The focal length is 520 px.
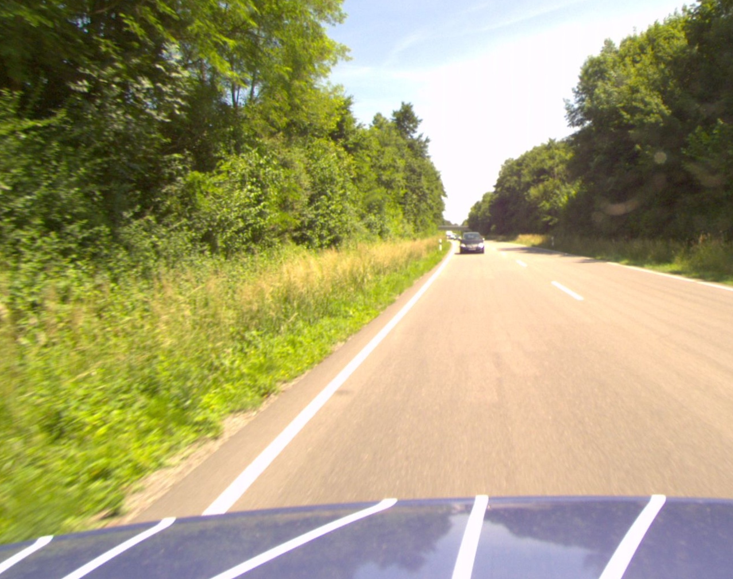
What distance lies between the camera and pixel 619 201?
35396 millimetres

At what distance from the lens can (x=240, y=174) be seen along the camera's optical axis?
12753 mm

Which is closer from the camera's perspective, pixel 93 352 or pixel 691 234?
pixel 93 352

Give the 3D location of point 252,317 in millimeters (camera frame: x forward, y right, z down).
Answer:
(8300, -1538, 383)

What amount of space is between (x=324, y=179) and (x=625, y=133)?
77.7 feet

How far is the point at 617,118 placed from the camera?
107 feet

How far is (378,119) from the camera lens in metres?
63.7

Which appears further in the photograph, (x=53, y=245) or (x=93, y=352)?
(x=53, y=245)

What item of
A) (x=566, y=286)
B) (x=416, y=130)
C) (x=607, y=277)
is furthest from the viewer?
(x=416, y=130)

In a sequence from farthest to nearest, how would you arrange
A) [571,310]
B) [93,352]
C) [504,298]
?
[504,298]
[571,310]
[93,352]

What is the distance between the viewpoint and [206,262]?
11.9m

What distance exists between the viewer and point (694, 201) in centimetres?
2437

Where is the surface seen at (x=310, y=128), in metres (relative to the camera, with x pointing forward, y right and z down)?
(22.43, -2.11, -6.75)

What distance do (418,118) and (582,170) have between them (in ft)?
91.1

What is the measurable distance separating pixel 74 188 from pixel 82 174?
40cm

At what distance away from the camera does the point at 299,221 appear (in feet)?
59.5

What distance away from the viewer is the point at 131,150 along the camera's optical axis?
941cm

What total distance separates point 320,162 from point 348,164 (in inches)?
125

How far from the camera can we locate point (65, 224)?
8619 millimetres

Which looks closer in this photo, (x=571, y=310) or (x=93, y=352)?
(x=93, y=352)

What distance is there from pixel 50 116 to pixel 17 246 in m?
3.63

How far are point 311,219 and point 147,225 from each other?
8.79 metres

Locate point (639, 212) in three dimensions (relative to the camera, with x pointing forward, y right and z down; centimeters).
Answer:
(3179, 1843, -506)
